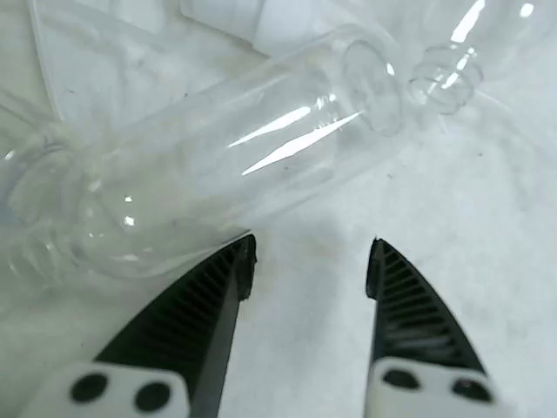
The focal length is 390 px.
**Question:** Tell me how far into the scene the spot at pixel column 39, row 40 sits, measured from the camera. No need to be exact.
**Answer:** 0.14 m

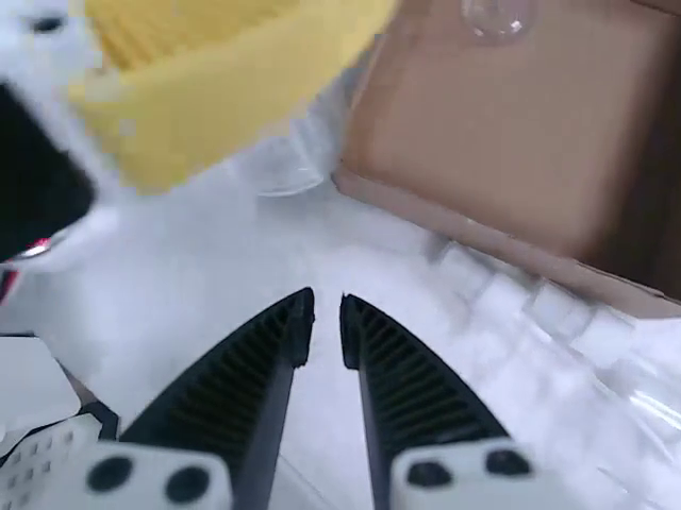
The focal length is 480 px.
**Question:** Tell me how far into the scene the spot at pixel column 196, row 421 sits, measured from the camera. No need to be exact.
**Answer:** 0.09 m

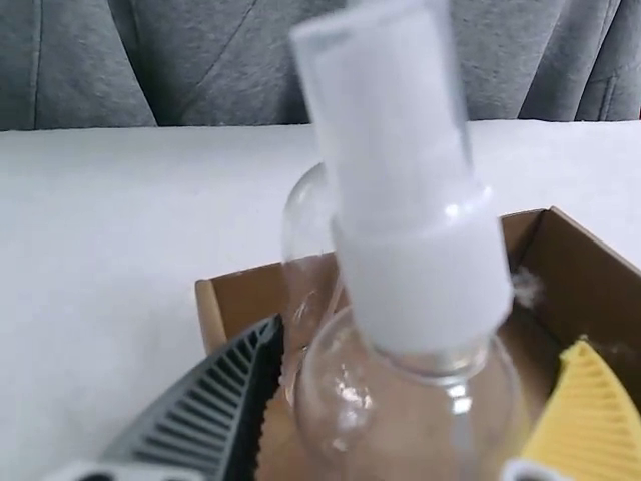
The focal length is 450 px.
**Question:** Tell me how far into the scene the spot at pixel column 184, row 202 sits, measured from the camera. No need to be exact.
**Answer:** 0.28 m

